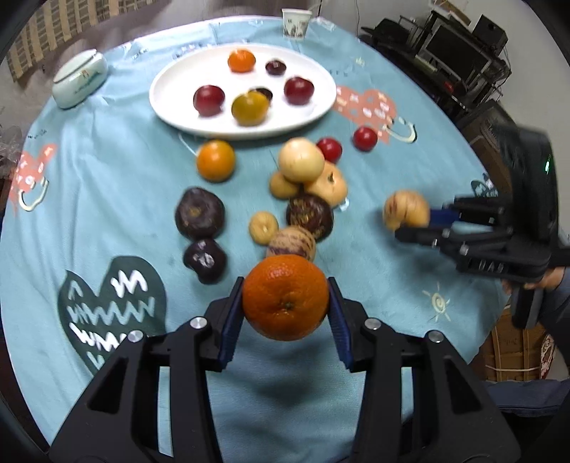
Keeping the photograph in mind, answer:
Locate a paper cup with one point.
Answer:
(296,23)

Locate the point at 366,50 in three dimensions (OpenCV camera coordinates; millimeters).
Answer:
(212, -458, 405)

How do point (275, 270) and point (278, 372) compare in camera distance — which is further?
point (278, 372)

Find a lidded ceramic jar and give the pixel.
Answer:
(80,78)

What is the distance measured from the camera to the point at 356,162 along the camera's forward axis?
0.813 ft

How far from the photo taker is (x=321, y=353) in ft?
0.51

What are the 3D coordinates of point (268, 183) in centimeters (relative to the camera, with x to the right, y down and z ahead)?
(-1.7, -4.2, 21.3)

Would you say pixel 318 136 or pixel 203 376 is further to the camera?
pixel 318 136

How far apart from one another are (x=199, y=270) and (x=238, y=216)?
0.209 ft

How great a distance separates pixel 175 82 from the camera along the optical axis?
0.789 ft

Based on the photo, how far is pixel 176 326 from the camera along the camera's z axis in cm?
14.6

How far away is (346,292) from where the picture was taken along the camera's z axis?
7.12 inches

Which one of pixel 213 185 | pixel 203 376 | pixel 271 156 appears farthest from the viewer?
pixel 271 156

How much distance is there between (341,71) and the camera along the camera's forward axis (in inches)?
13.30

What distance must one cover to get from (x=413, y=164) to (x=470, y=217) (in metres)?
0.13

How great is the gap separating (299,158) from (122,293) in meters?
0.19

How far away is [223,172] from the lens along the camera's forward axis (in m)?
0.19

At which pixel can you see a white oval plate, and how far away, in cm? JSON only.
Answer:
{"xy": [161, 102], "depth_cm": 20.9}

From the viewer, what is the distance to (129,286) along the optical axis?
14.7 centimetres

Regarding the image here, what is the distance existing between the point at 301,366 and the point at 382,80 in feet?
1.64
